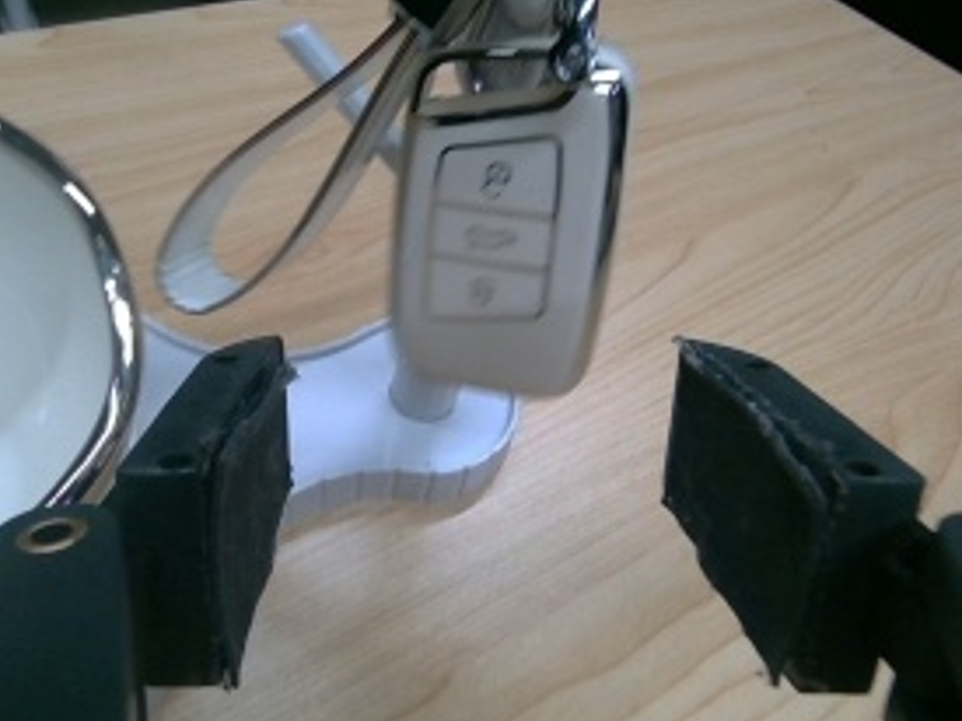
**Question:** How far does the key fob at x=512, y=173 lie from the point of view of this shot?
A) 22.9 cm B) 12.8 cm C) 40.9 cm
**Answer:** B) 12.8 cm

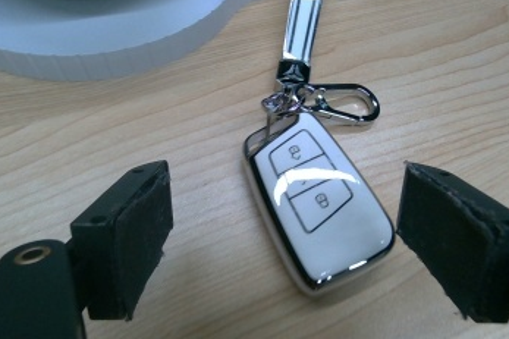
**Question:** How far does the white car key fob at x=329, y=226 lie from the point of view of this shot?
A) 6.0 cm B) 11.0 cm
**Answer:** B) 11.0 cm

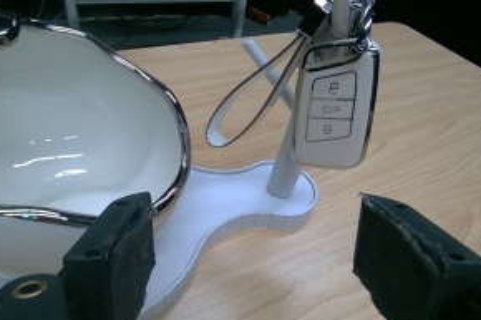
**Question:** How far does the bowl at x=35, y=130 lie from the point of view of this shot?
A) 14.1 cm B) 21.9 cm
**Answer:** B) 21.9 cm

